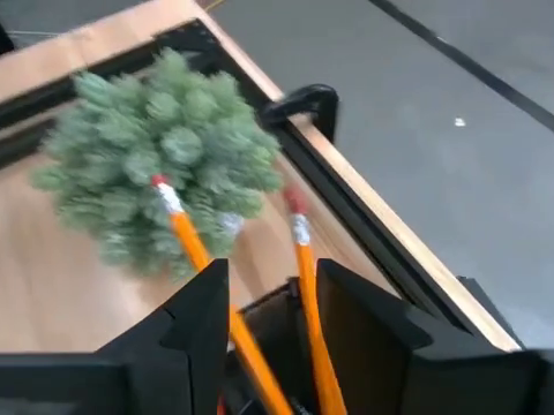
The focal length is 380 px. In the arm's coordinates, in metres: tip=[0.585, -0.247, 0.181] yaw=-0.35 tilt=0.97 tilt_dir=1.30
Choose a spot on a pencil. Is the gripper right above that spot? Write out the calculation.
Pencil: at (247, 347)
Going straight down, the gripper lands at: (284, 350)
Gap right in the picture ≈ -0.016 m
Gap up in the picture ≈ -0.002 m
Picture right, in the arm's axes = (cos(yaw), sin(yaw)) = (cos(-0.35), sin(-0.35)) = (0.939, -0.343)
Picture up, in the arm's axes = (-sin(yaw), cos(yaw)) = (0.343, 0.939)
Move = gap right × picture right + gap up × picture up = -0.016 × (0.939, -0.343) + (-0.002) × (0.343, 0.939) = (-0.016, 0.004) m
Goal = tip + move = (0.585, -0.247) + (-0.016, 0.004) = (0.569, -0.243) m
Length of the move = √((-0.016)² + 0.004²) = 0.016 m
Lined up (within 0.02 m)? 0.016 < 0.02, so yes
